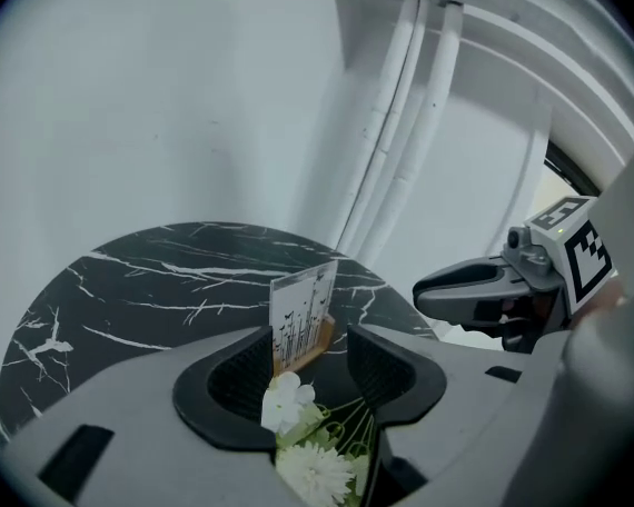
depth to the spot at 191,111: 0.263 meters
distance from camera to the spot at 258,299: 0.280 meters
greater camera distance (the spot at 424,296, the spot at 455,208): the spot at 455,208
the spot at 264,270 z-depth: 0.350 meters
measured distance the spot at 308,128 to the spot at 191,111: 0.529 meters
